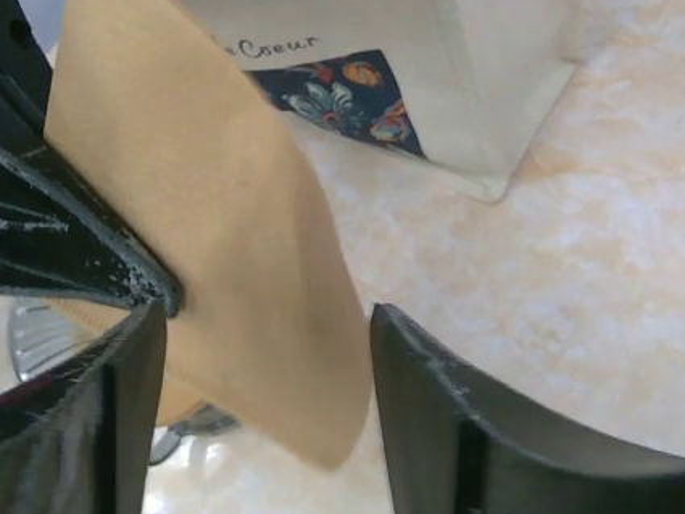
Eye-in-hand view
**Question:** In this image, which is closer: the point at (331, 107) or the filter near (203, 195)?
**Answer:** The filter near (203, 195)

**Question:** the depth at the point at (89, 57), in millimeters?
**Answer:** Roughly 132mm

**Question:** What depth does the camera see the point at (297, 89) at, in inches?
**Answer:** Roughly 17.5in

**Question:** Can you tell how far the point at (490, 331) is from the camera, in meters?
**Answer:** Roughly 0.449m

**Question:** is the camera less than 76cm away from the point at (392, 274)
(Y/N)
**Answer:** Y

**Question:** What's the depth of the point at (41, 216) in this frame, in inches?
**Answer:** Roughly 6.1in

